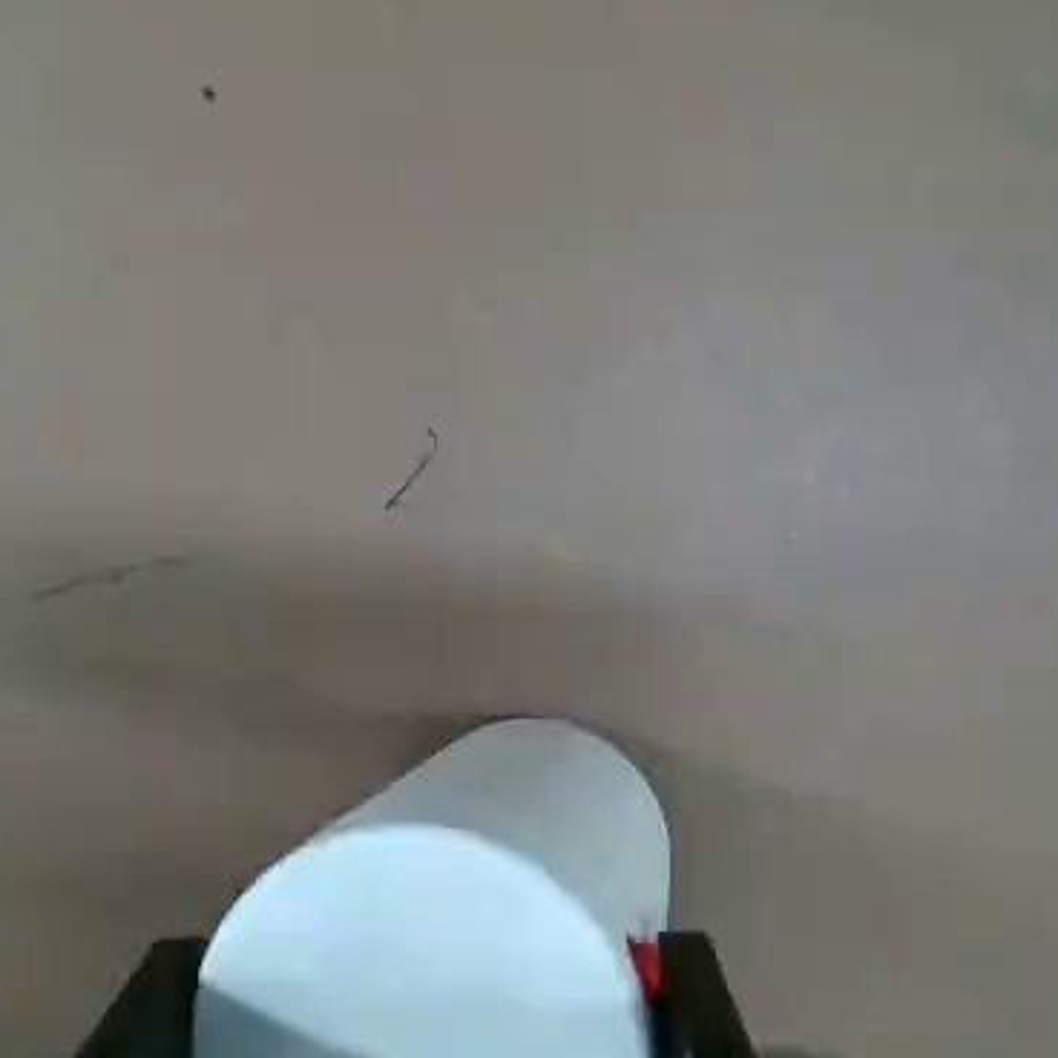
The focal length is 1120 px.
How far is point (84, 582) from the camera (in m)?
0.253
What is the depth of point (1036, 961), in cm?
23.9
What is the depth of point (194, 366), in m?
0.249
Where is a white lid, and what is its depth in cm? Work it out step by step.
Position in the image: (424, 1042)
Edges: (194, 1045), (648, 1045)
Apparent size = 648 − 194 = 454 px
Actual size ≈ 5.3 cm
Depth = focal length × actual size / apparent size = 1120 × 5.3 / 454 = 13.1 cm
